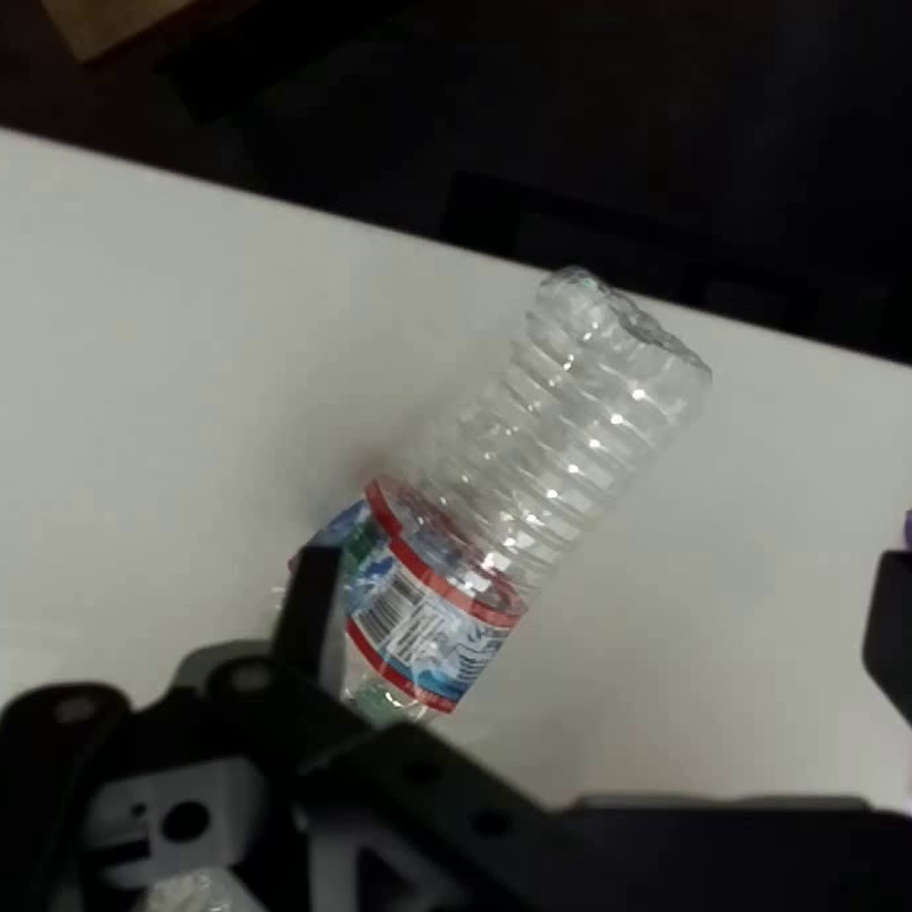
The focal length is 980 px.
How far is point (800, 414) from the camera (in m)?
0.356
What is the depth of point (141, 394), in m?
0.328
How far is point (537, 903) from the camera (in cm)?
7.3
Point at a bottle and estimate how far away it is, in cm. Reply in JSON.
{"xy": [463, 523], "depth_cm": 33.7}
